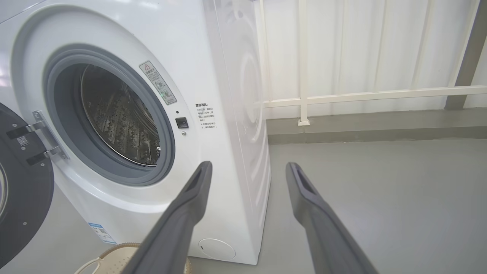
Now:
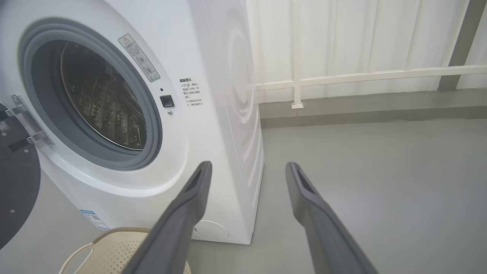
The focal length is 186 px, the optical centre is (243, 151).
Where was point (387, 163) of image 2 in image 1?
[396, 183]
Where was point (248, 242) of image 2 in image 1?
[254, 262]
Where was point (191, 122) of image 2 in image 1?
[204, 143]
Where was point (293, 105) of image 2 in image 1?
[299, 122]
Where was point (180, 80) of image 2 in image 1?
[196, 105]
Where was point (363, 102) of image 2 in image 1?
[370, 120]
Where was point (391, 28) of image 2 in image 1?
[396, 49]
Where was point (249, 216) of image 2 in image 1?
[256, 235]
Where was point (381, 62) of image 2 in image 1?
[387, 82]
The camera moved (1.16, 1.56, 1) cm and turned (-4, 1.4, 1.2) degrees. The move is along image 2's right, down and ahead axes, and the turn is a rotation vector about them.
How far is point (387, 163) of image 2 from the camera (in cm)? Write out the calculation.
Same point in image 1: (396, 183)
Lens distortion: small
Without the rotation = (396, 183) rotated by (4, -1.4, -1.2) degrees = (388, 166)
Disparity in y = 166 - 163 = 3 px, too small to triangulate
Depth by eye: about 76.4 cm
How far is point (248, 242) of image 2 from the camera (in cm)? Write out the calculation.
Same point in image 1: (254, 262)
Lens distortion: small
Without the rotation = (254, 262) rotated by (4, -1.4, -1.2) degrees = (251, 245)
Disparity in x = 251 - 248 = 3 px, too small to triangulate
Depth by eye: about 54.3 cm
